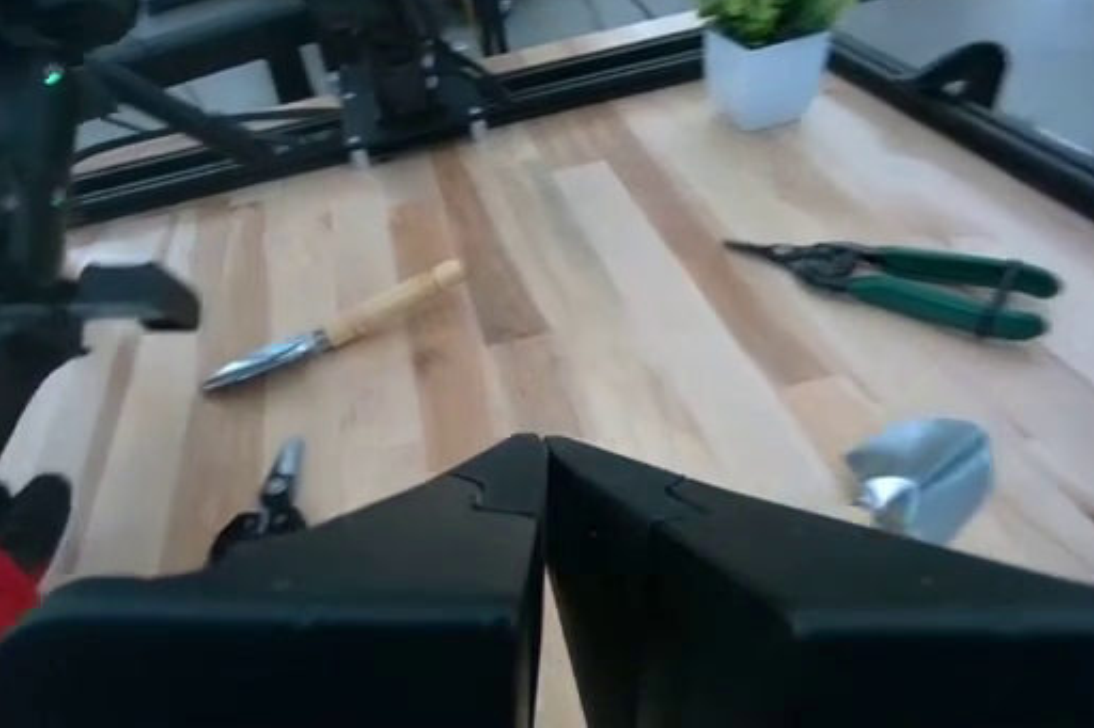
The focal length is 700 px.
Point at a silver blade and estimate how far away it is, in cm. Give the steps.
Pixel: (298, 346)
Edge pixels: (203, 385), (322, 336)
Size in the image = √((322 − 203)² + (385 − 336)²) = 129 px
Physical size ≈ 7.5 cm
Depth = focal length × physical size ÷ size in the image = 700 × 7.5 ÷ 129 = 40.7 cm
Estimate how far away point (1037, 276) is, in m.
0.35
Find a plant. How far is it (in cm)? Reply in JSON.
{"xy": [772, 1], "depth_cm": 46.5}
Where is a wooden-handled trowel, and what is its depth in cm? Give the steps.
Pixel: (383, 308)
Edge pixels: (205, 392), (462, 271)
Size in the image = √((462 − 205)² + (392 − 271)²) = 284 px
Physical size ≈ 17.1 cm
Depth = focal length × physical size ÷ size in the image = 700 × 17.1 ÷ 284 = 42.1 cm
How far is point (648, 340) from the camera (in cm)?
38.5
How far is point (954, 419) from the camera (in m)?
0.31
